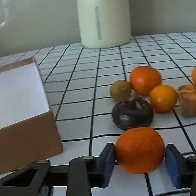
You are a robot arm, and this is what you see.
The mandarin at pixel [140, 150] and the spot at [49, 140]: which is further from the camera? spot at [49, 140]
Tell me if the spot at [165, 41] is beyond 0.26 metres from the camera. Yes
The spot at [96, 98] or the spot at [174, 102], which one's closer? spot at [174, 102]
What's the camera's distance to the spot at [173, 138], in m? 0.187
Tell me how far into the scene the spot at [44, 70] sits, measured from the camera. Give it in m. 0.425
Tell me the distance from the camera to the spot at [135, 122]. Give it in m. 0.198
